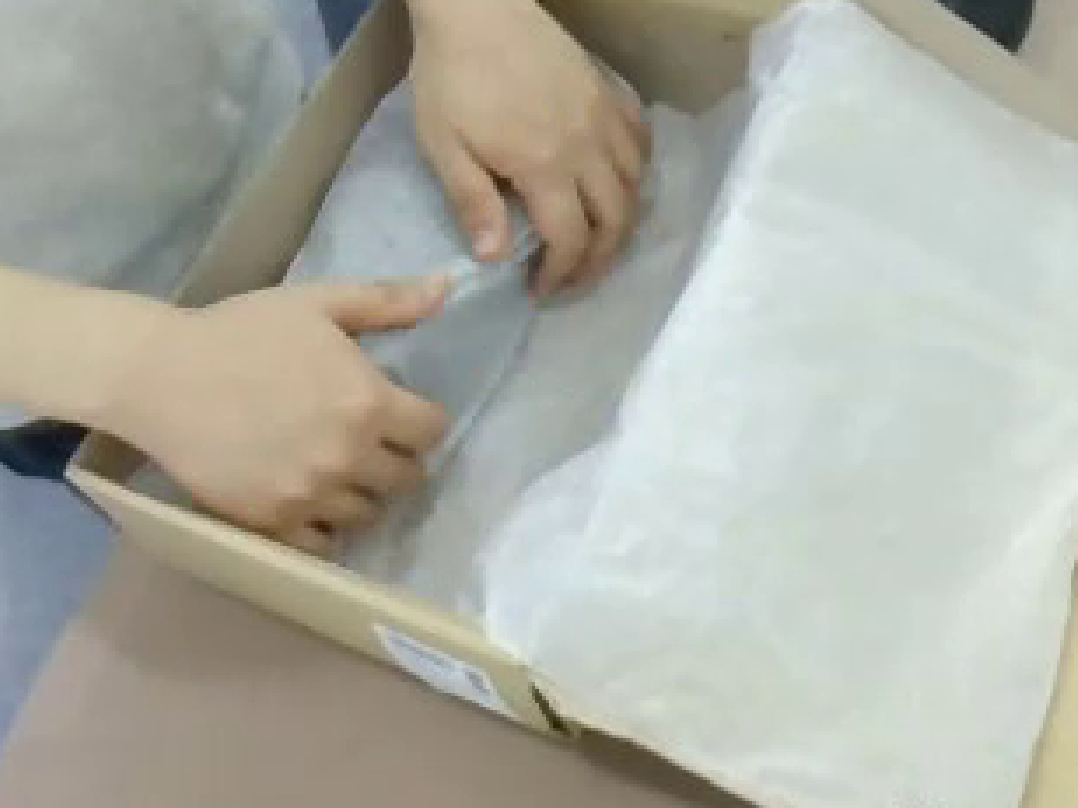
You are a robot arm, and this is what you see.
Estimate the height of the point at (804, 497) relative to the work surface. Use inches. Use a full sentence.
Measured up from the work surface, the point at (804, 497) is at 3.5 in.

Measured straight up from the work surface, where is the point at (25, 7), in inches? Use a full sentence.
The point at (25, 7) is 6.6 in above the work surface.

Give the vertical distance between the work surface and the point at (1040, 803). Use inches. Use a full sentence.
Measured up from the work surface, the point at (1040, 803) is at 1.0 in.

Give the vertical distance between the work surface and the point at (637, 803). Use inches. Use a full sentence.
The point at (637, 803) is 0.0 in above the work surface.

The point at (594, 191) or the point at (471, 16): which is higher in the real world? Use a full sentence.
The one that's higher is the point at (471, 16).

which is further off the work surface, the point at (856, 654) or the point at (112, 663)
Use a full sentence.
Of the point at (856, 654) and the point at (112, 663), the point at (856, 654) is higher.

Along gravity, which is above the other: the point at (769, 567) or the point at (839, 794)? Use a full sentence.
The one that's higher is the point at (769, 567).

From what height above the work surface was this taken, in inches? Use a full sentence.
The camera is 21.0 in above the work surface.

